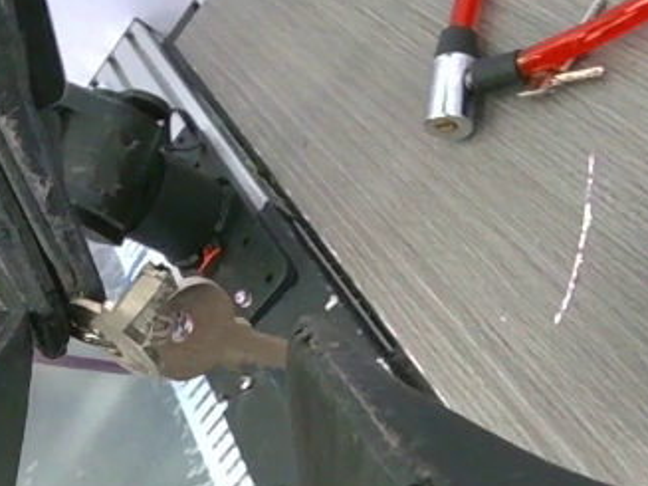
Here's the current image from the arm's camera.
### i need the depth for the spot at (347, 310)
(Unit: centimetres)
47.9 centimeters

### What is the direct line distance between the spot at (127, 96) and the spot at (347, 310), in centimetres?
18.8 centimeters

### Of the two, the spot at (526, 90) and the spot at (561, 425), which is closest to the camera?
the spot at (561, 425)

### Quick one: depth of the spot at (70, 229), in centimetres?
14.2 centimeters

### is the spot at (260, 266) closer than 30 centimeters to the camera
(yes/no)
no

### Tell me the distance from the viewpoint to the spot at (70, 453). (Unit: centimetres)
60.7 centimeters

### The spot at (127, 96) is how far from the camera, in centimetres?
51.9 centimeters

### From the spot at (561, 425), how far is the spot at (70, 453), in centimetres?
37.2 centimeters

